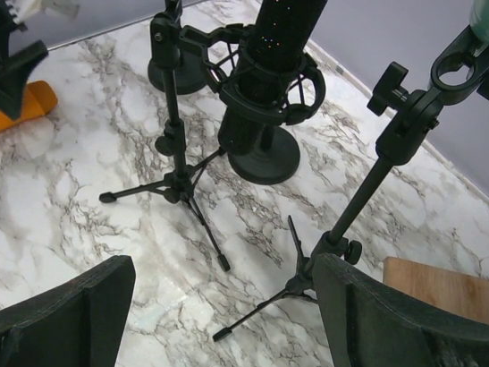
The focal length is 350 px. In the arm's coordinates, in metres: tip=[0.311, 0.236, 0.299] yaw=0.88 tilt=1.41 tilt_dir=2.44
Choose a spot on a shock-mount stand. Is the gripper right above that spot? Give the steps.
Shock-mount stand: pixel (178, 183)
Spot straight below the gripper: (211, 363)
Offset right in the image ≈ -0.047 m
Offset up in the image ≈ 0.195 m
Image right, in the arm's axes = (cos(yaw), sin(yaw)) = (cos(0.88), sin(0.88)) = (0.637, 0.771)
Image up, in the arm's axes = (-sin(yaw), cos(yaw)) = (-0.771, 0.637)
Move = offset right × image right + offset up × image up = -0.047 × (0.637, 0.771) + 0.195 × (-0.771, 0.637) = (-0.180, 0.088) m
Target = tip + move = (0.311, 0.236) + (-0.180, 0.088) = (0.131, 0.324) m
Length of the move = √((-0.180)² + 0.088²) = 0.200 m
Lined up (within 0.02 m)? 0.200 ≥ 0.02, so no
